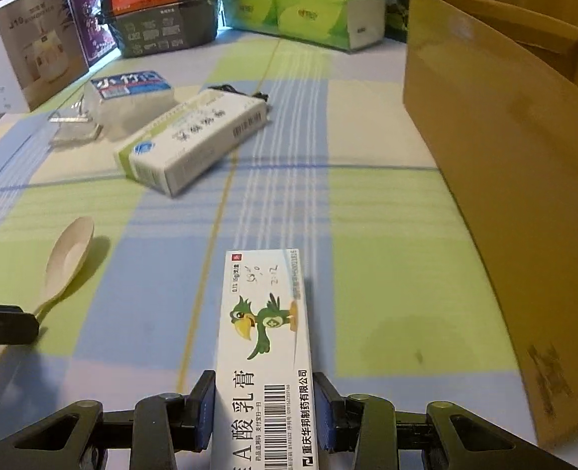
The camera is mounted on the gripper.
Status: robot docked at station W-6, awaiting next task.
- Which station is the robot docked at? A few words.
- Station W-6
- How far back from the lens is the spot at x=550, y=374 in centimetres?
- 13.4 centimetres
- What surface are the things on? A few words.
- A table with a checked covering
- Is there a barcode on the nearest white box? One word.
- Yes
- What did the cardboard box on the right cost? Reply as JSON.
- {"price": null, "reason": "can't tell from the photo"}
